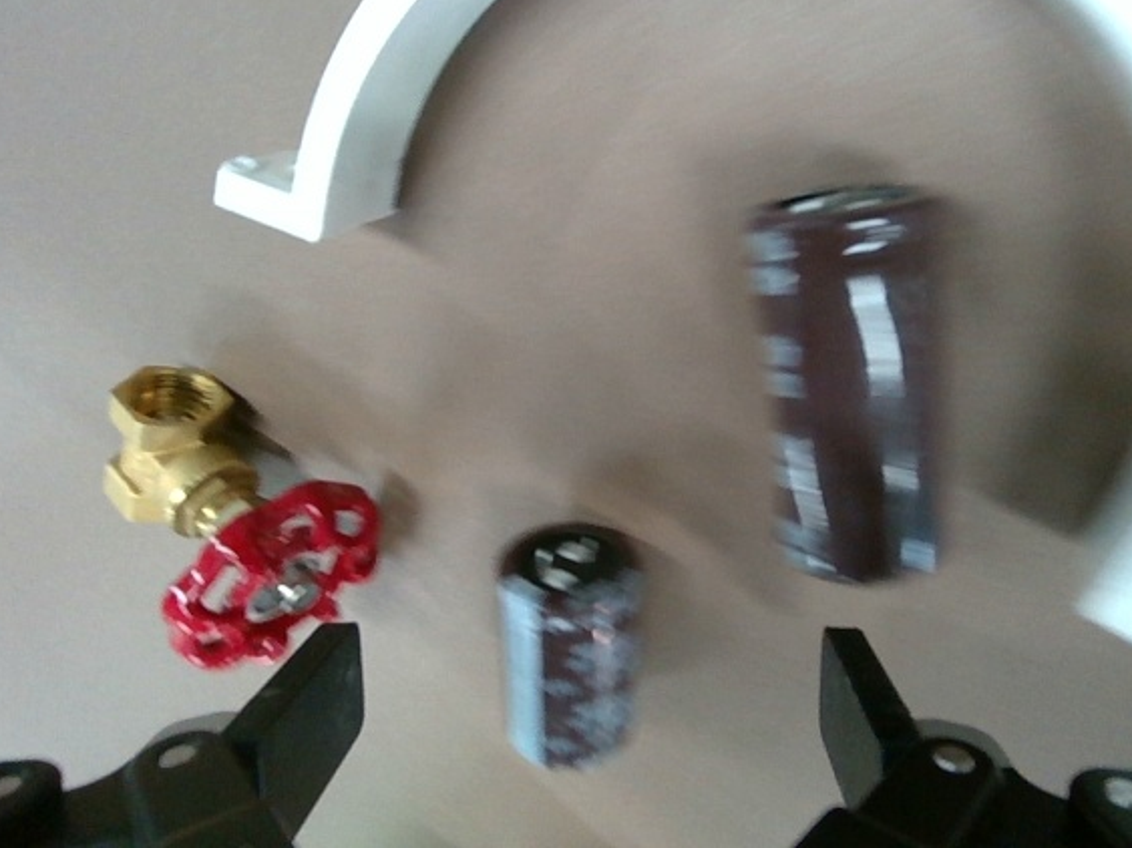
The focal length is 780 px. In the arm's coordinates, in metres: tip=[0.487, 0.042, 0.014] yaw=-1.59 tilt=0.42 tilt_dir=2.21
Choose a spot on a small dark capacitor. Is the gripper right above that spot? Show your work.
Small dark capacitor: at (572, 650)
Spot straight below the gripper: (590, 668)
Offset right in the image ≈ -0.002 m
Offset up in the image ≈ 0.008 m
Image right, in the arm's axes = (cos(yaw), sin(yaw)) = (cos(-1.59), sin(-1.59)) = (-0.019, -1.000)
Image up, in the arm's axes = (-sin(yaw), cos(yaw)) = (1.000, -0.019)
Move = offset right × image right + offset up × image up = -0.002 × (-0.019, -1.000) + 0.008 × (1.000, -0.019) = (0.008, 0.002) m
Goal = tip + move = (0.487, 0.042) + (0.008, 0.002) = (0.495, 0.044) m
Distance to move = √(0.008² + 0.002²) = 0.008 m
Lined up (within 0.02 m)? 0.008 < 0.02, so yes
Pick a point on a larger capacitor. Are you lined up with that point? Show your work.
Larger capacitor: at (849, 388)
Spot straight below the gripper: (590, 668)
Offset right in the image ≈ 0.049 m
Offset up in the image ≈ 0.070 m
Image right, in the arm's axes = (cos(yaw), sin(yaw)) = (cos(-1.59), sin(-1.59)) = (-0.019, -1.000)
Image up, in the arm's axes = (-sin(yaw), cos(yaw)) = (1.000, -0.019)
Move = offset right × image right + offset up × image up = 0.049 × (-0.019, -1.000) + 0.070 × (1.000, -0.019) = (0.069, -0.050) m
Goal = tip + move = (0.487, 0.042) + (0.069, -0.050) = (0.556, -0.008) m
Distance to move = √(0.069² + (-0.050)²) = 0.085 m
Lined up (within 0.02 m)? 0.085 ≥ 0.02, so no
